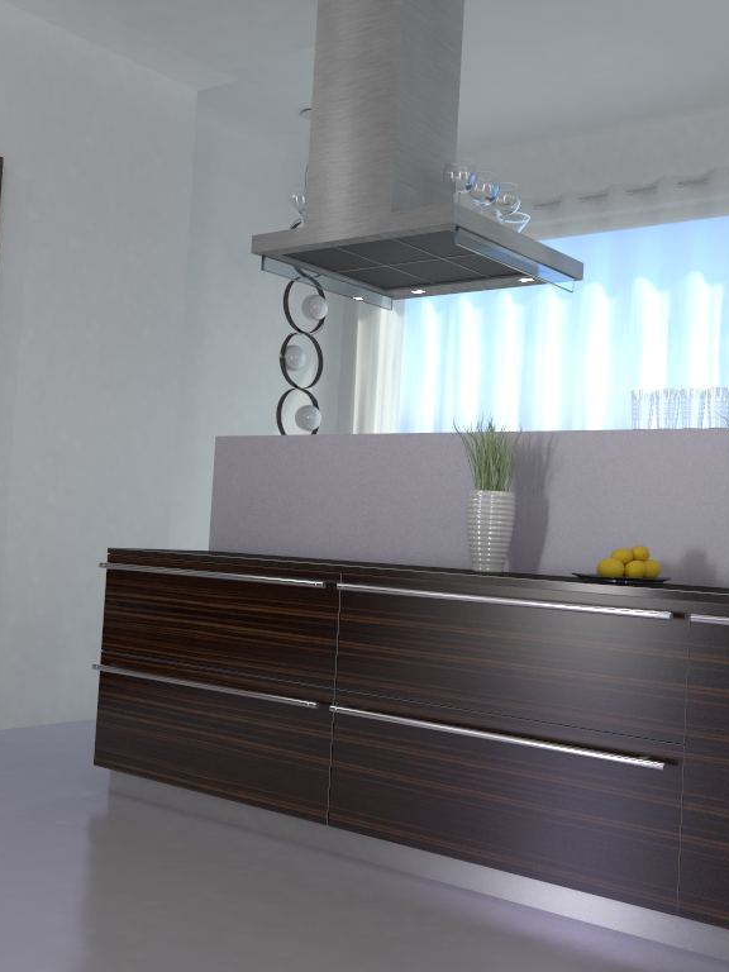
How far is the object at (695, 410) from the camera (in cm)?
326.3
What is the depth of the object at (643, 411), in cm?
335.8
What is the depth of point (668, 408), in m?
3.275
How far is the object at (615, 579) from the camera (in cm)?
307.1
